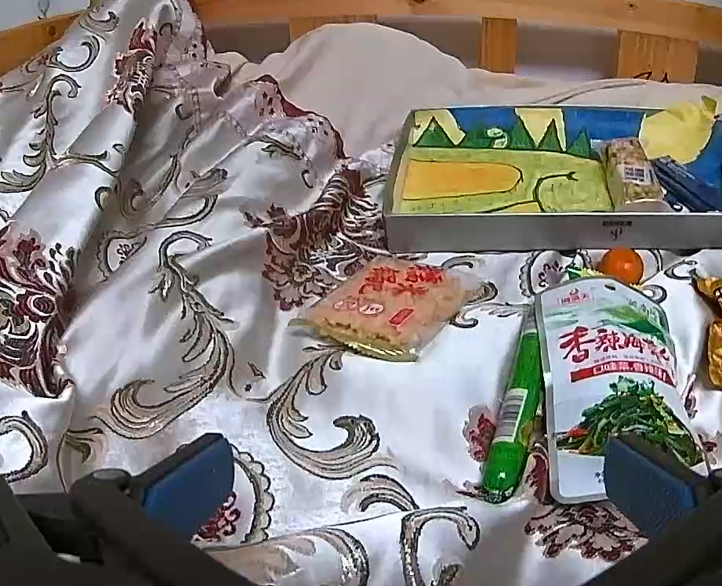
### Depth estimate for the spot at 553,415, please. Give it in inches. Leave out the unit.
11.0

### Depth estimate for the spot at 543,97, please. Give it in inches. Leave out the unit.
25.7

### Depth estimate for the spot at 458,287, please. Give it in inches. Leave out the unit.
15.5

